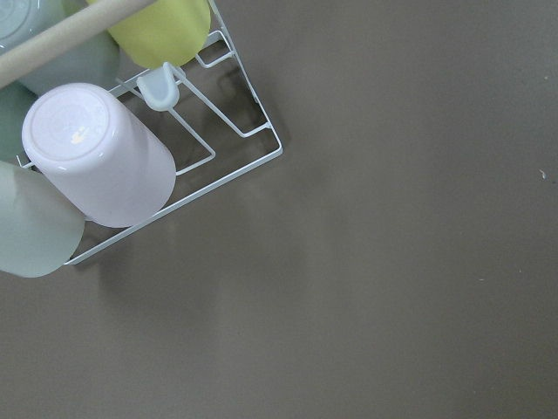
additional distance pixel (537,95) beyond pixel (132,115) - 4 inches
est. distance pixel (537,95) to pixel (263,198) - 10 inches
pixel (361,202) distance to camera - 14 inches
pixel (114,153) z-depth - 9 inches
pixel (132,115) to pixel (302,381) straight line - 10 inches
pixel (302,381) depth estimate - 14 inches
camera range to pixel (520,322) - 13 inches
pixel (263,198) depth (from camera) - 14 inches
